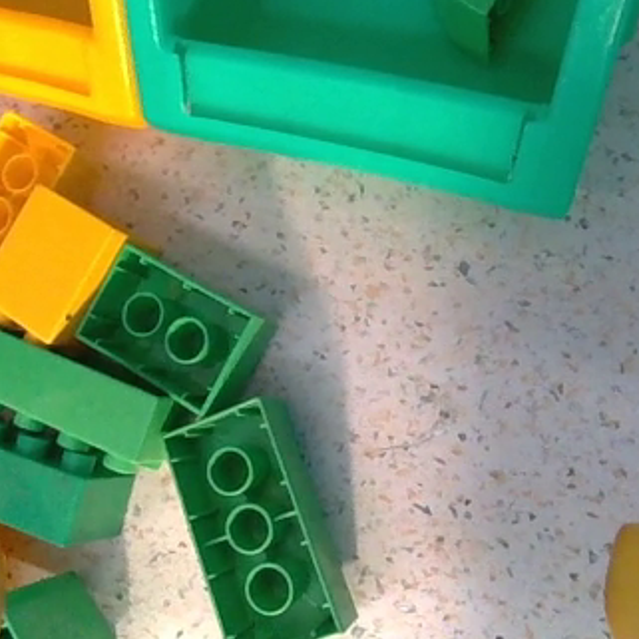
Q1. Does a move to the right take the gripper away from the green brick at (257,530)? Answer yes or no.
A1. yes

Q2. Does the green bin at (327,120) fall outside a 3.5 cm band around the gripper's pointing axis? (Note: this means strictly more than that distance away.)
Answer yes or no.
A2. no

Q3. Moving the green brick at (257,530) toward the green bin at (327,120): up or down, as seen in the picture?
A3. up

